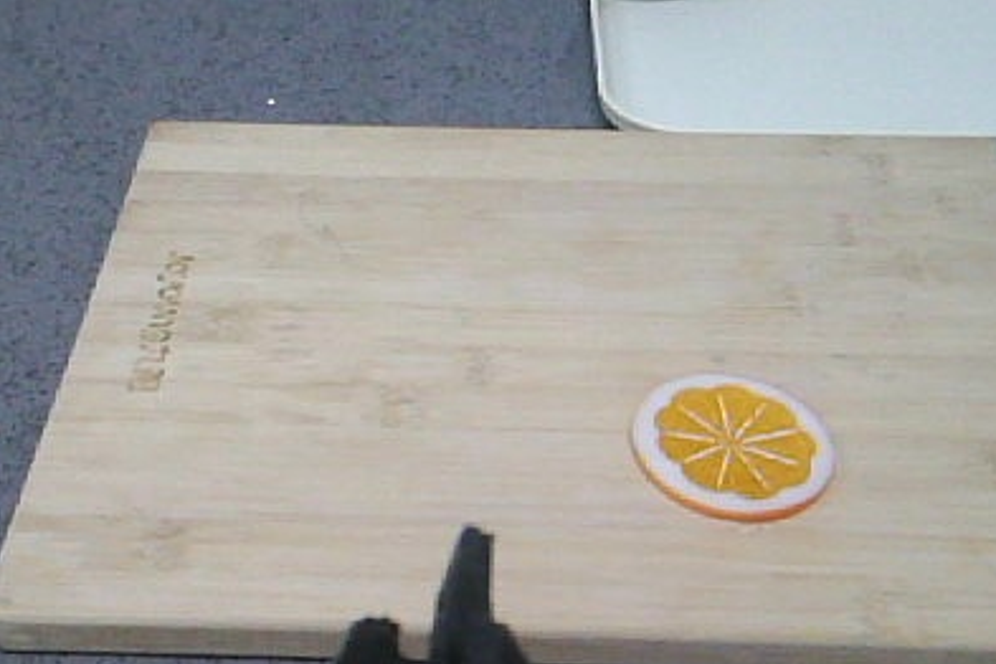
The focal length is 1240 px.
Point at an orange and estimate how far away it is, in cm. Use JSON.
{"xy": [726, 444], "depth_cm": 36.3}
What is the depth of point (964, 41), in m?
0.568
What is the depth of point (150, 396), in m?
0.381
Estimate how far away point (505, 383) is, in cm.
38.6
